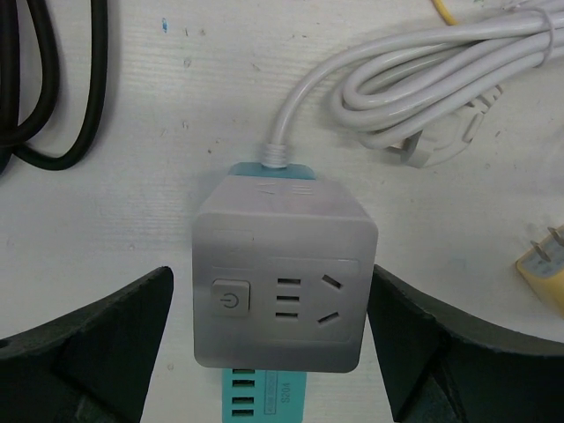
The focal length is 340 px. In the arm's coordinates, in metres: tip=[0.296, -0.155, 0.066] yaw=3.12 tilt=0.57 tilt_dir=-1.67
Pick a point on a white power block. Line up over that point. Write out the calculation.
White power block: pixel (285, 247)
Going straight down, the gripper lands at: (268, 271)
Error right in the picture ~ 0.004 m
Error up in the picture ~ 0.025 m
Picture right, in the arm's axes = (cos(yaw), sin(yaw)) = (cos(3.12), sin(3.12)) = (-1.000, 0.022)
Picture up, in the arm's axes = (-sin(yaw), cos(yaw)) = (-0.022, -1.000)
Move = error right * picture right + error up * picture up = 0.004 * (-1.000, 0.022) + 0.025 * (-0.022, -1.000) = (-0.005, -0.025) m
Goal = tip + move = (0.296, -0.155) + (-0.005, -0.025) = (0.291, -0.180) m
Distance to move = sqrt((-0.005)**2 + (-0.025)**2) = 0.025 m
Already lined up (within 0.02 m)? 0.025 >= 0.02, so no
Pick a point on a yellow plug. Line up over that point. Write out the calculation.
Yellow plug: pixel (541, 266)
Going straight down, the gripper lands at: (268, 271)
Error right in the picture ~ 0.165 m
Error up in the picture ~ -0.020 m
Picture right, in the arm's axes = (cos(yaw), sin(yaw)) = (cos(3.12), sin(3.12)) = (-1.000, 0.022)
Picture up, in the arm's axes = (-sin(yaw), cos(yaw)) = (-0.022, -1.000)
Move = error right * picture right + error up * picture up = 0.165 * (-1.000, 0.022) + (-0.020) * (-0.022, -1.000) = (-0.165, 0.024) m
Goal = tip + move = (0.296, -0.155) + (-0.165, 0.024) = (0.131, -0.131) m
Distance to move = sqrt((-0.165)**2 + 0.024**2) = 0.167 m
Already lined up (within 0.02 m)? 0.167 >= 0.02, so no
